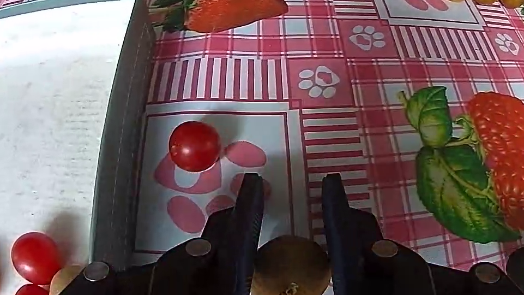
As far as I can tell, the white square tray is 0.116m from the camera.
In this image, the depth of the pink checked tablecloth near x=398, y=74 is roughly 0.162m.
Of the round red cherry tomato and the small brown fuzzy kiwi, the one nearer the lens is the small brown fuzzy kiwi.
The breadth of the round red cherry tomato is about 0.021m.
